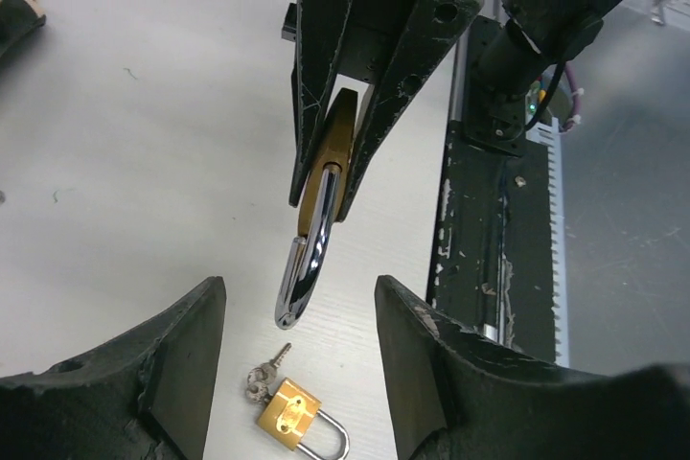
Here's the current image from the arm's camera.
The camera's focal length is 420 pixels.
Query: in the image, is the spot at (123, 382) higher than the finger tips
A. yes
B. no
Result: B
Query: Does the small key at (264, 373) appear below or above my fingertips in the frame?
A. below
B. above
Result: A
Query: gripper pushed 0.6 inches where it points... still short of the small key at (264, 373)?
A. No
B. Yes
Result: B
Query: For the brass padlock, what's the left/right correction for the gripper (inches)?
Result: Left 0.3 inches
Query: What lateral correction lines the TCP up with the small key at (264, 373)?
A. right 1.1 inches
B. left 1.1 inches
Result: B
